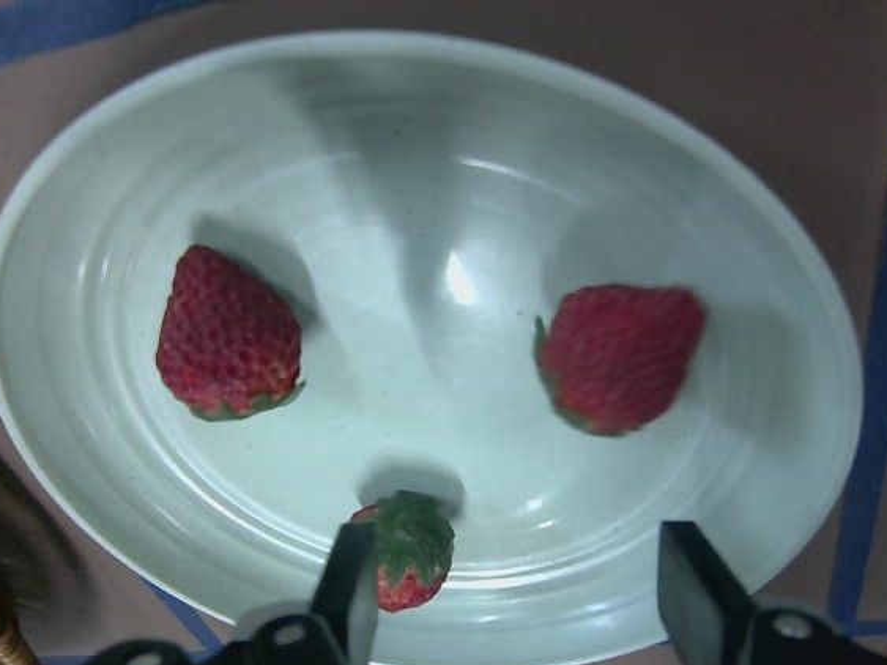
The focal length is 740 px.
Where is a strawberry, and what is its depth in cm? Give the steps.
Position in the image: (227, 353)
Endpoints: (213, 419), (249, 275)
Apparent size = sqrt((249 - 213)^2 + (419 - 275)^2) = 148 px
Real size ≈ 3.2 cm
Distance from the camera = focal length * real size / apparent size = 740 * 3.2 / 148 = 16.0 cm
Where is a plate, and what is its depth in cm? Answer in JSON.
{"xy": [424, 188], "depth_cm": 14.5}
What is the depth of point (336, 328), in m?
0.174
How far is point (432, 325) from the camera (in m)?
0.171
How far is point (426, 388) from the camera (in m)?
0.185
